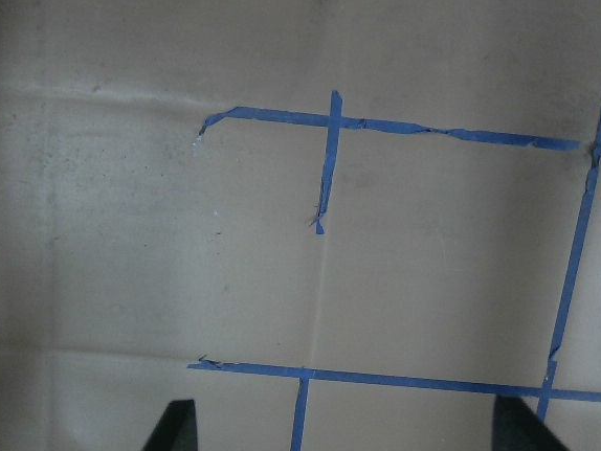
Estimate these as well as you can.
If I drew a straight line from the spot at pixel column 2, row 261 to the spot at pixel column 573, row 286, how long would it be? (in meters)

0.536 m

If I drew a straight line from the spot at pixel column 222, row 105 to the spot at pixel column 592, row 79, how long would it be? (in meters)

0.324 m

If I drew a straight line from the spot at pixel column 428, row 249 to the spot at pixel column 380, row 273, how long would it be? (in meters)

0.050 m

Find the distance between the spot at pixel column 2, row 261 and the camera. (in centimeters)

45.1 cm

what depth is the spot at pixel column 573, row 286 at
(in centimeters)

46.0 cm

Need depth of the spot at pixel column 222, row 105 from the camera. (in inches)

16.8 in

